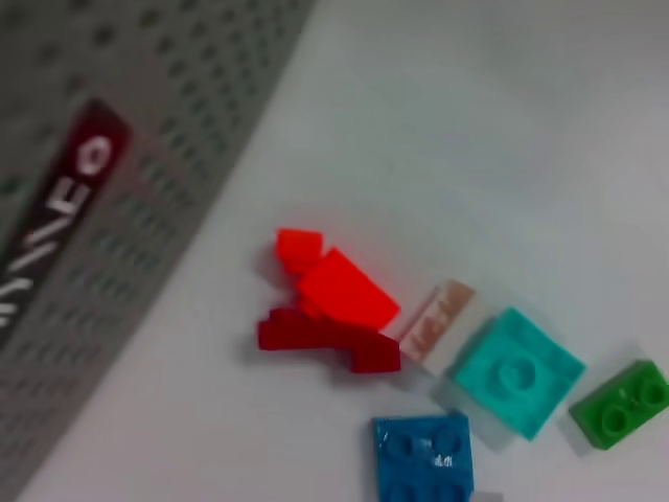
The depth of the point at x=335, y=286 is 214 mm.
The depth of the point at x=97, y=261 is 153 mm.
From where the picture was taken, the point at x=338, y=483 is about 219 mm away.
Measured in 3D, the distance from the point at x=335, y=286 to the point at x=97, y=261 is 84 mm.
The distance from the camera to the point at x=487, y=39 is 240 mm.
